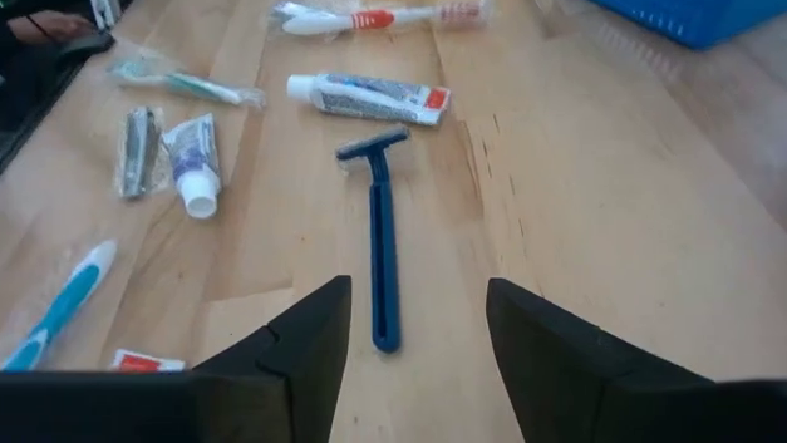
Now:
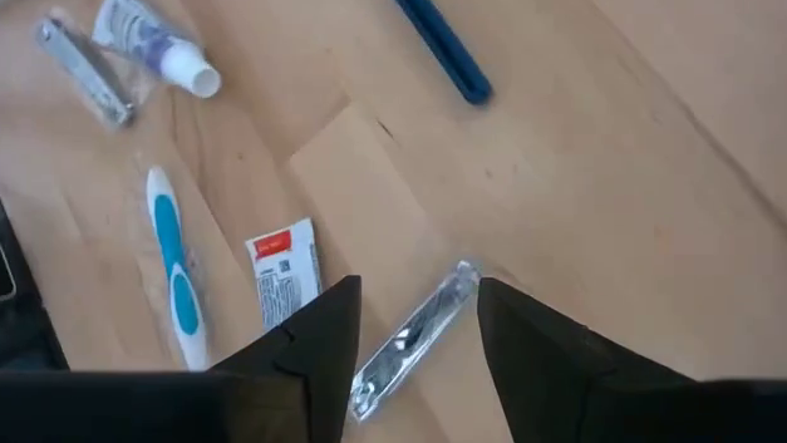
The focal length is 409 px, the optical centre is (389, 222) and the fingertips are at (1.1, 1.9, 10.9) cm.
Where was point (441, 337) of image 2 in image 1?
out of view
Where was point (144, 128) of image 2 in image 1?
[136, 210]
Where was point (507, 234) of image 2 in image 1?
out of view
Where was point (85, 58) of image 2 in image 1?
[145, 144]
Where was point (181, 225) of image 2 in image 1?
[86, 300]
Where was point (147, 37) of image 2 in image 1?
[190, 155]
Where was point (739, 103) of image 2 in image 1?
out of view
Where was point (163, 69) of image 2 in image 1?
[179, 181]
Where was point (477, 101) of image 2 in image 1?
[382, 346]
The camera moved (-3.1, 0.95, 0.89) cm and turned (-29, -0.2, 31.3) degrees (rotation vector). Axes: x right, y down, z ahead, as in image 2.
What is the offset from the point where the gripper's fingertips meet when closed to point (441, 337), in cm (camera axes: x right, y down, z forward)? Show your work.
Match in image 1: out of view, so can't triangulate
Estimated depth ≈ 16.1 cm
Right of the camera = (x − centre x) × depth / focal length = (441 − 389) × 16.1 / 409 = 2.0 cm
Down from the camera = (y − centre y) × depth / focal length = (337 − 222) × 16.1 / 409 = 4.5 cm
Offset = (right, down, depth) − fingertips = (2.0, 4.5, 16.1) − (1.1, 1.9, 10.9) = (0.9, 2.6, 5.2) cm
If I closed now, would that point be between the fingertips? no
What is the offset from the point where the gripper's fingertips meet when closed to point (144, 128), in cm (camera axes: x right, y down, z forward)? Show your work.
Match in image 1: (136, 210)
Lens distortion: small
With the camera's turn undone = (136, 210) rotated by (29, 0.2, -31.3) degrees = (98, 146)
Disparity in x = 98 − 144 = -46 px
Pixels from centre = 98 − 389 = -291 px
Depth = (focal length × move right − pixels from centre × move ahead) / disparity = (409 × (-3.1) − (-291) × 0.89) / (-46) = (-1267.9 − (-258.99)) / (-46) = -1008.91 / (-46) = 21.9 cm
Right of the camera = (x − centre x) × depth / focal length = (144 − 389) × 21.9 / 409 = -13.1 cm
Down from the camera = (y − centre y) × depth / focal length = (128 − 222) × 21.9 / 409 = -5.0 cm
Offset = (right, down, depth) − fingertips = (-13.1, -5.0, 21.9) − (1.1, 1.9, 10.9) = (-14.2, -6.9, 11.0) cm
If I closed now, would that point be between the fingertips? no
